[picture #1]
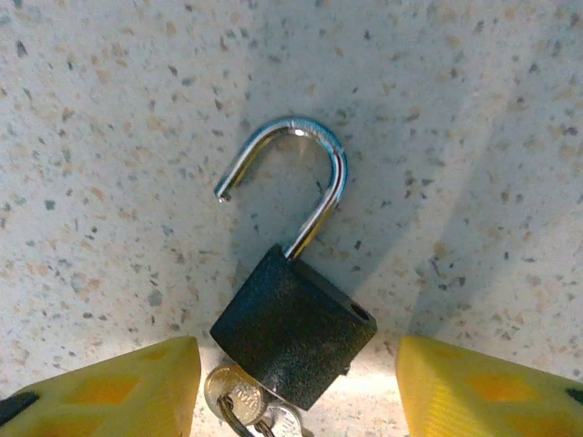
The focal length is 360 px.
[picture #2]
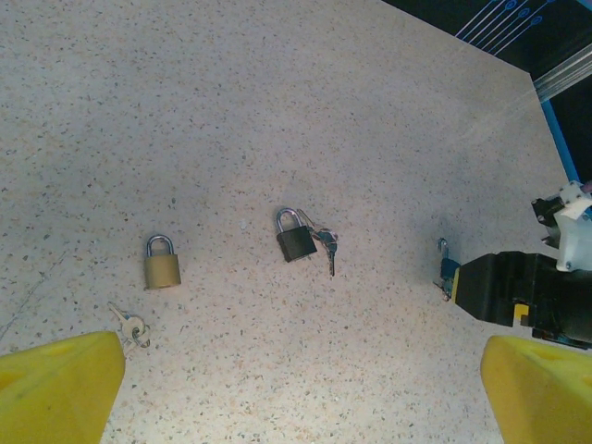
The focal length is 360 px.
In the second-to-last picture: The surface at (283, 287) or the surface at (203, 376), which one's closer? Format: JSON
{"estimate": "surface at (283, 287)"}
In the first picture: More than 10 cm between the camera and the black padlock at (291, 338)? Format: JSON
{"estimate": false}
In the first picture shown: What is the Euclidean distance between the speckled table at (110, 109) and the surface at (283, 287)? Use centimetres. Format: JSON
{"estimate_cm": 6.3}
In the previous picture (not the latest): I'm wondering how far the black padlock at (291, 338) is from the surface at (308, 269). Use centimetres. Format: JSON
{"estimate_cm": 1.7}
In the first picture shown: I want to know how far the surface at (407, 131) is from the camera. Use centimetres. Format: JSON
{"estimate_cm": 8.4}
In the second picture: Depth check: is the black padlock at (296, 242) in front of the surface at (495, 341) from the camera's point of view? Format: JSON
{"estimate": false}
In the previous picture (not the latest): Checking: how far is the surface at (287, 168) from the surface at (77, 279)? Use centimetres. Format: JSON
{"estimate_cm": 6.9}
